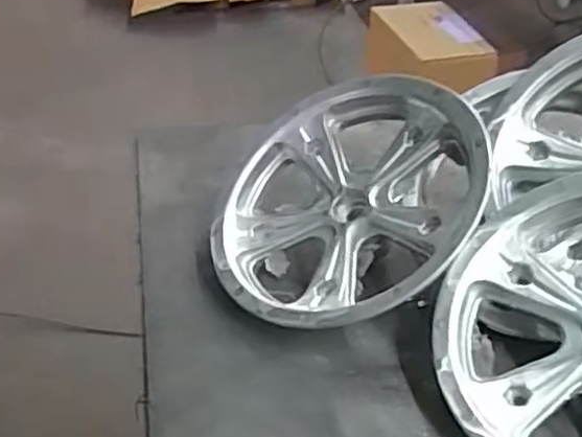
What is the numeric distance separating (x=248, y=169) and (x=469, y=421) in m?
0.275

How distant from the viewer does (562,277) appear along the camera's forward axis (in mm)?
475

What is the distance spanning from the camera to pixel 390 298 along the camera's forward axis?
0.460m

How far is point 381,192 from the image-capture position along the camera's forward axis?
0.544 m

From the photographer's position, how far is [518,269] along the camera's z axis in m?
0.479

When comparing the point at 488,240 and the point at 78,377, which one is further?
the point at 78,377

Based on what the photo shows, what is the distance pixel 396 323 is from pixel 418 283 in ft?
0.255

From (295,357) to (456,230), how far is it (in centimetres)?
14.0

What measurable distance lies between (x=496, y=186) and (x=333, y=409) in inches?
7.84

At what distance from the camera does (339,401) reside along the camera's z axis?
459 mm

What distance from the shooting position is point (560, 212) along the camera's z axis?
485mm

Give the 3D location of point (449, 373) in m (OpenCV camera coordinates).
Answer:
(0.099, 0.097, 0.442)

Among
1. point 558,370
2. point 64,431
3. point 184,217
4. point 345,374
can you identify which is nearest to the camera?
point 558,370

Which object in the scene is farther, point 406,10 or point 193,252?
point 406,10

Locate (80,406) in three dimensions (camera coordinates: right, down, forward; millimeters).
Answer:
(-432, 386, 1447)

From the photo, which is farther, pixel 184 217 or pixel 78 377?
pixel 78 377

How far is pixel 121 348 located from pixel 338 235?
1.109m

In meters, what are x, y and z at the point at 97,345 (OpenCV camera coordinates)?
(-0.422, 0.278, 1.549)

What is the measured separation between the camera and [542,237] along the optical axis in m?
0.514

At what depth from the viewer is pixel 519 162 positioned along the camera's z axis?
54.6 cm

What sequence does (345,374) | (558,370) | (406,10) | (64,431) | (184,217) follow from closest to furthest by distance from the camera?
(558,370)
(345,374)
(184,217)
(64,431)
(406,10)

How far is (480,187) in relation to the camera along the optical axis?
0.483 metres

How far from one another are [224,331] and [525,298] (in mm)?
210
